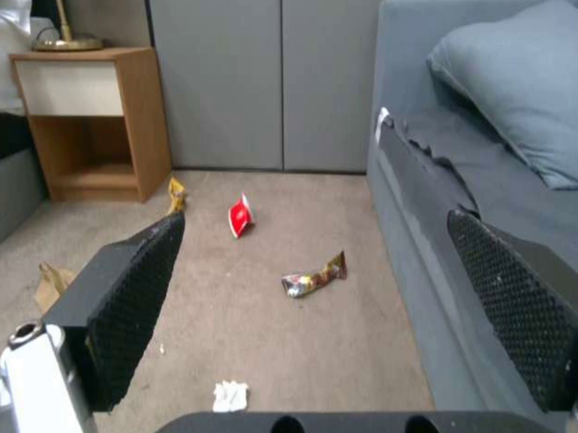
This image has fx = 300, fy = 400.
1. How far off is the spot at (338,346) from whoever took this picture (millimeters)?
690mm
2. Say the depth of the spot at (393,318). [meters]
0.754m
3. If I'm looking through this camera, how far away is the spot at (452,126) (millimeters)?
805mm
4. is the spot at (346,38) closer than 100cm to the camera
no
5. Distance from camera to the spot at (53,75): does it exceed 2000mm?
no
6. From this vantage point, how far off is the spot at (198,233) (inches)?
41.8in
